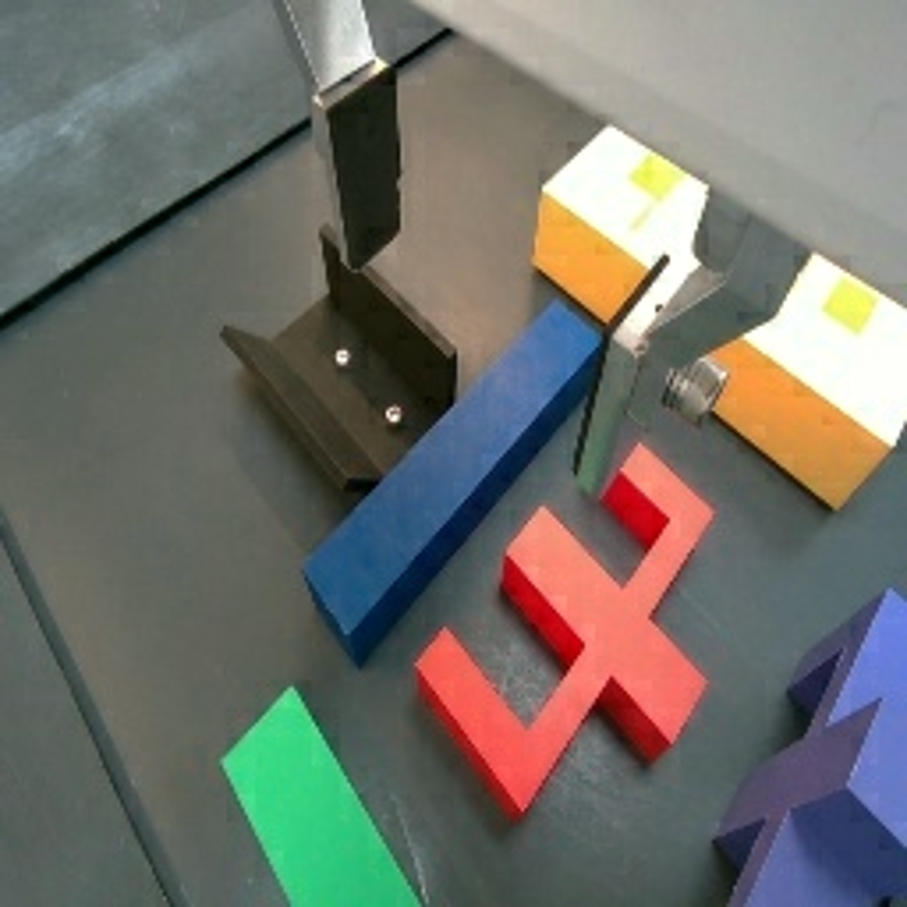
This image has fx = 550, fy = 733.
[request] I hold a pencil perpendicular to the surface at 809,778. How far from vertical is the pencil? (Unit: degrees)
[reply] 89°
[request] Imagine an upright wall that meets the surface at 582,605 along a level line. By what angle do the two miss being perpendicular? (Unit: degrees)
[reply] 0°
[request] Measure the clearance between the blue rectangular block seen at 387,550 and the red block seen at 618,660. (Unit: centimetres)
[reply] 2.5 cm
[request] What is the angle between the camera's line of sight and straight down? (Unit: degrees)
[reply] 34°
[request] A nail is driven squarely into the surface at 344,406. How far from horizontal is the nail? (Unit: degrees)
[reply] 89°
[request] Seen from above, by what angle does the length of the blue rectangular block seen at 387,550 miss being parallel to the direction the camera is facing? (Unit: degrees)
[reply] 43°
